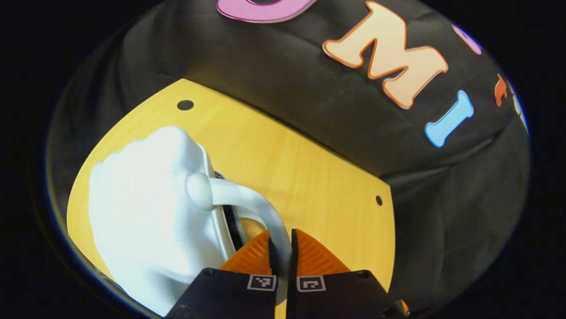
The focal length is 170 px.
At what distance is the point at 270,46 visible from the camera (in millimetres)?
320

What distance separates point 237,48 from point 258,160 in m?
0.369

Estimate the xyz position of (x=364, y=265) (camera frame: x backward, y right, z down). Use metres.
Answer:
(-0.378, 0.268, 0.397)

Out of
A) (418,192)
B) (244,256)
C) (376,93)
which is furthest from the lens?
(418,192)

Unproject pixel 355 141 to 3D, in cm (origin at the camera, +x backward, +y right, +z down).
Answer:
(-52.5, 25.4, -7.3)

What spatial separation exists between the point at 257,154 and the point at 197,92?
13.67 inches

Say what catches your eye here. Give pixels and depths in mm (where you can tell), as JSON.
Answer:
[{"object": "wooden table", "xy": [314, 179], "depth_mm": 487}, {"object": "suitcase lid", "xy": [151, 220]}, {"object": "black cloth wall", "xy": [288, 103], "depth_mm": 469}]

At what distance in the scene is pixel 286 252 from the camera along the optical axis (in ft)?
0.326

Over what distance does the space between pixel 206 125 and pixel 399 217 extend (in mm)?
912

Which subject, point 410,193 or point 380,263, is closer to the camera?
point 380,263

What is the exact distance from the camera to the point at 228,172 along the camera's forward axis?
36.8 cm

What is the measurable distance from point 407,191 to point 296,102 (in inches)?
25.07

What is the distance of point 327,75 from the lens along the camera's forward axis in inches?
14.28

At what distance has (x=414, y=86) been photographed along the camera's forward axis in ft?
0.975

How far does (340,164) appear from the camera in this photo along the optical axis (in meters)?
0.592

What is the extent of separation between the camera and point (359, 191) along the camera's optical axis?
56.0cm

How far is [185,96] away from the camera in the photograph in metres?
0.440
